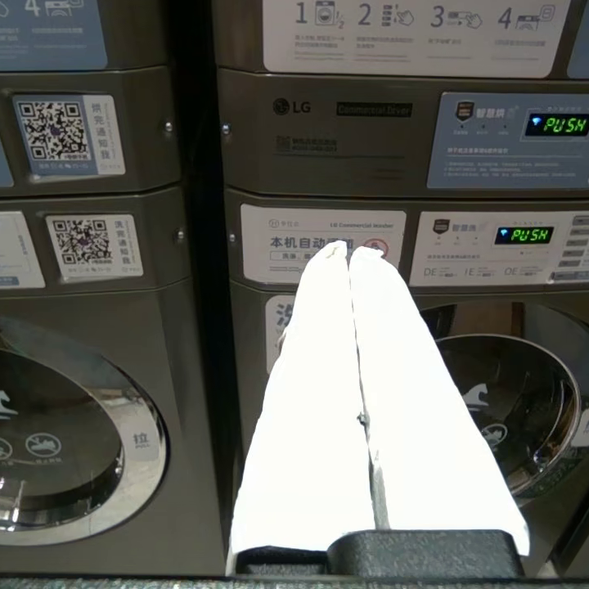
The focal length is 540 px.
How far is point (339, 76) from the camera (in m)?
0.53
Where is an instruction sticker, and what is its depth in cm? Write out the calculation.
Pixel: (456, 38)
Endpoints: (263, 39), (559, 39)
Span in the image = 559 - 263 = 296 px
Physical span ≈ 28.3 cm
Distance from the camera = focal length × physical span / span in the image = 540 × 28.3 / 296 = 51.6 cm
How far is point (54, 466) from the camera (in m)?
0.89
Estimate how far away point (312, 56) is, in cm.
51.8
